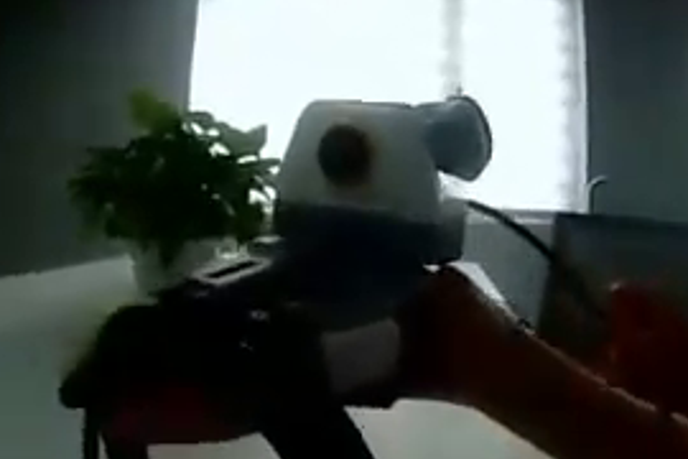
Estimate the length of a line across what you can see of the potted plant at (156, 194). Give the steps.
Physical size ~ 28.5 cm
Endpoints: (107, 233), (240, 130)
Size in the image = sqrt((240 - 107)**2 + (233 - 130)**2) = 168 px
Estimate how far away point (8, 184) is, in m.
2.25
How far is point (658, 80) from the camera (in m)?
2.01
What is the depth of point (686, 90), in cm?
199.0
